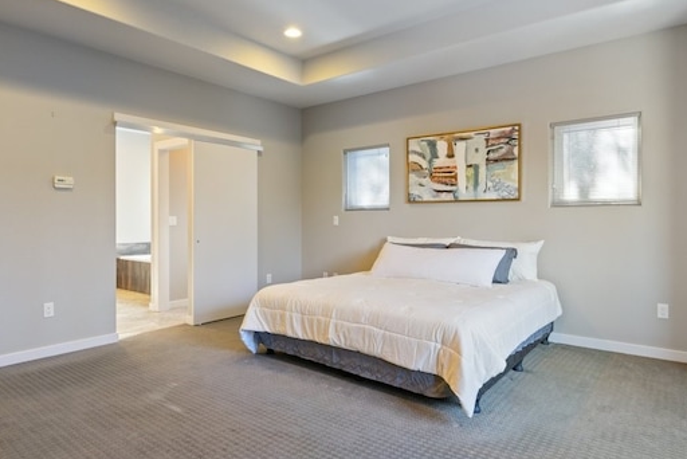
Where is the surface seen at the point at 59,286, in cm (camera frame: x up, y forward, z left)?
(-47, 363, 236)

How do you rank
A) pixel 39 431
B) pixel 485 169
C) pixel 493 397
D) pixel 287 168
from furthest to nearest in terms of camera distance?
1. pixel 287 168
2. pixel 485 169
3. pixel 493 397
4. pixel 39 431

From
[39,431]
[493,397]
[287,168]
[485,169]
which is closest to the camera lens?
[39,431]

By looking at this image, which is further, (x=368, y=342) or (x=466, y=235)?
(x=466, y=235)

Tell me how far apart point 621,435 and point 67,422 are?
117 inches

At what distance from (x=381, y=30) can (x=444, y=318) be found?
2.84m

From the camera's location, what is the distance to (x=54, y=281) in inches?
142

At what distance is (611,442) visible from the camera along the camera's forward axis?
86.3 inches

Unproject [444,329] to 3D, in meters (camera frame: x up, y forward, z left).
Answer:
(-0.57, 2.49, -0.58)

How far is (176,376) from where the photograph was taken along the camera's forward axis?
3133 millimetres

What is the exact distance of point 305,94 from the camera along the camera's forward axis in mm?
5236

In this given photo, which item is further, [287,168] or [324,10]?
[287,168]

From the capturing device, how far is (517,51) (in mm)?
3918

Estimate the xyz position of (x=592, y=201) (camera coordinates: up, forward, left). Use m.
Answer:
(0.24, 3.84, -2.17)

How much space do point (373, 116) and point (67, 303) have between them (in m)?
3.69

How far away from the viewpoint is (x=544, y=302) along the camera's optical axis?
3457 mm

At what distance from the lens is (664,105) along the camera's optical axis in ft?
11.4

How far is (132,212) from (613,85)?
760cm

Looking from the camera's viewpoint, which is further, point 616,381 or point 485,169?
point 485,169

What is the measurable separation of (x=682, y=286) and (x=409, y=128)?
2890 mm

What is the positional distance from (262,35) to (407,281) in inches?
106

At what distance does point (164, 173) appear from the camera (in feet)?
18.4

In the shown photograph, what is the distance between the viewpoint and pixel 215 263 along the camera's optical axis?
493 cm
